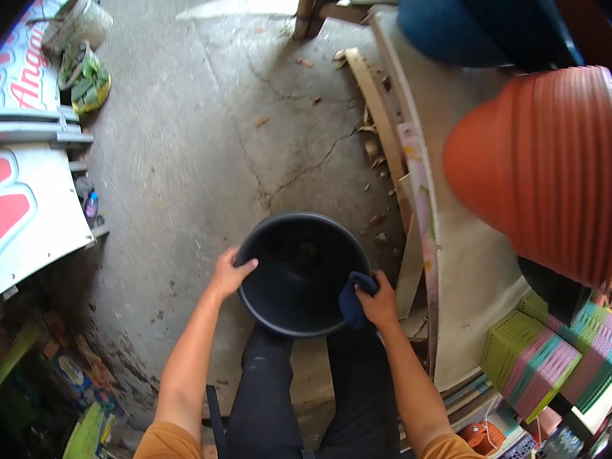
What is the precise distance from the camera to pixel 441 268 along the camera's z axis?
468mm

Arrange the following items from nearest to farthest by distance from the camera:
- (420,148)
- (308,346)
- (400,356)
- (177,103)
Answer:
(400,356)
(420,148)
(177,103)
(308,346)

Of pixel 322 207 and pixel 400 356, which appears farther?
pixel 322 207

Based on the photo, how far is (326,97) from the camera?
0.771 meters

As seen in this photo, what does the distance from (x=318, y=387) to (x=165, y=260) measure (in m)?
1.032

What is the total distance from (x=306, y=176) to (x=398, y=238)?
1.529 feet

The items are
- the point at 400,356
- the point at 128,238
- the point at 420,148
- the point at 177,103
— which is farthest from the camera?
the point at 128,238

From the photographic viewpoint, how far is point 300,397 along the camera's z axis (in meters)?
1.142

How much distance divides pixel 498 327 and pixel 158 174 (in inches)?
54.10

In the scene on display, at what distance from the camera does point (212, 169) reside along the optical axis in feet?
2.617

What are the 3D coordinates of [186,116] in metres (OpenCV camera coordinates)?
(-0.456, -0.425, 0.736)

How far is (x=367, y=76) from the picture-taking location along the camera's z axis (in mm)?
719

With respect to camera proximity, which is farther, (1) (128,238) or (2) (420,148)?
(1) (128,238)

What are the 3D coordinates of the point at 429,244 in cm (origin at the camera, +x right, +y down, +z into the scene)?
(27.6, 3.2, 47.4)

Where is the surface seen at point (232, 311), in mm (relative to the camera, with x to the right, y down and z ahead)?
(-327, 360, 957)

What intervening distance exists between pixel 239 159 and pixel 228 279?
1.614 ft

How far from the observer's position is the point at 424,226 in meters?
0.470

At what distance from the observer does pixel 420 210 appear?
47.1cm

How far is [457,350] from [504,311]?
234 millimetres

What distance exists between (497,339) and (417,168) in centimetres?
64.7

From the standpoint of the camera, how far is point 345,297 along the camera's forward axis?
51.6 cm

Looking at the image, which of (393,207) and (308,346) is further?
(308,346)

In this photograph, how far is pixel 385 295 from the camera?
447 millimetres
